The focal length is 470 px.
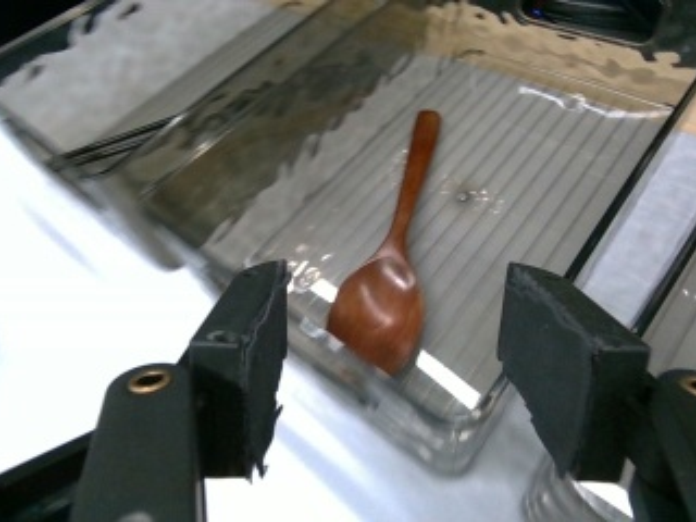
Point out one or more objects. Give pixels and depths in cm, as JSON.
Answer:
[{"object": "brown wooden spoon", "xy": [388, 272], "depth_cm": 21.6}]

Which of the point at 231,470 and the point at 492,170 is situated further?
the point at 492,170

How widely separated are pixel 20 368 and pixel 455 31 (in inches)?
13.25

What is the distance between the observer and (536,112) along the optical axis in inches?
11.40

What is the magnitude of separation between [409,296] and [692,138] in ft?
0.615

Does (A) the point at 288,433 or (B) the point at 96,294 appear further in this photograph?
(B) the point at 96,294

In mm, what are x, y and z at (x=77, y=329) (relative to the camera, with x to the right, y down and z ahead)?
(-145, 37, 253)

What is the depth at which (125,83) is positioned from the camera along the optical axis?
342 mm

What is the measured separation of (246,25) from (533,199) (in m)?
0.290

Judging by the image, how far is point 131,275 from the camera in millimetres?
268

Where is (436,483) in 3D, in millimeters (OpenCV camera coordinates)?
(34, 86, 183)

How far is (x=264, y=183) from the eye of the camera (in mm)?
271

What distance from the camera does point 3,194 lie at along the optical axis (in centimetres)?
33.0

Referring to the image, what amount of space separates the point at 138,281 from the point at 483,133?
22.0 centimetres

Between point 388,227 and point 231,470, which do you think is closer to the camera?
point 231,470

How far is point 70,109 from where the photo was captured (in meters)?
0.323

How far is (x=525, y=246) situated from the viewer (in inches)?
9.30

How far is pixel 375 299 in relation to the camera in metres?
0.209
